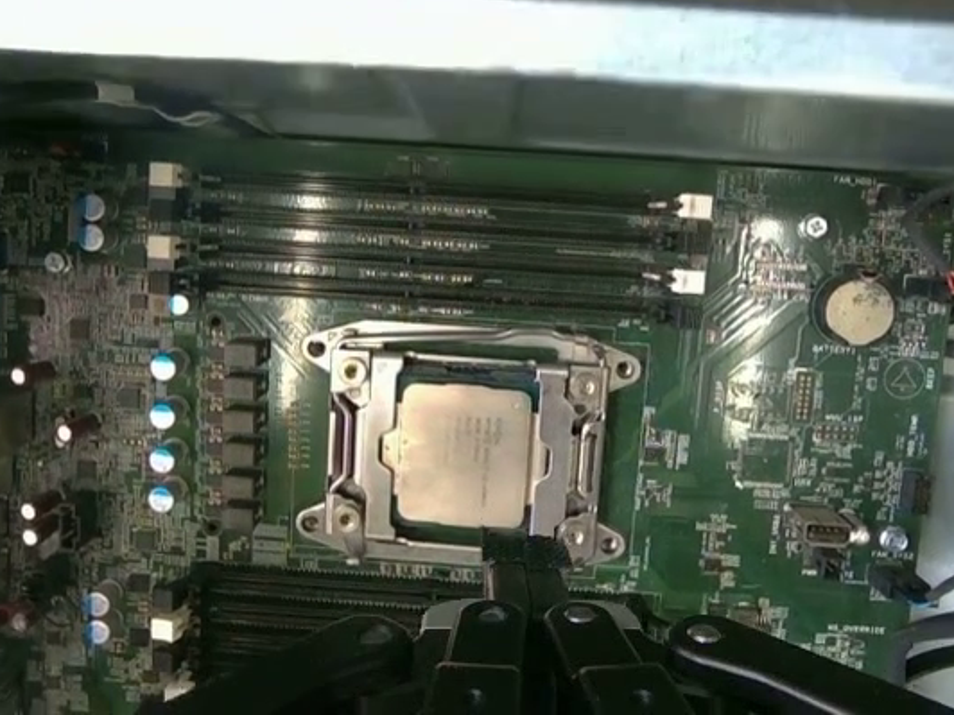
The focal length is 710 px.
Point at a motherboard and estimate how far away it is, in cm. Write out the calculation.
Position in the image: (305, 361)
Edge pixels: (31, 421), (931, 438)
Apparent span = √((931 - 31)² + (438 - 421)²) = 900 px
Actual span ≈ 28.3 cm
Distance from the camera = focal length · actual span / apparent span = 710 · 28.3 / 900 = 22.3 cm
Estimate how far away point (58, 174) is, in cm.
21.8
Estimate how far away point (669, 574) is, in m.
0.224
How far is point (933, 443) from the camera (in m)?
0.218
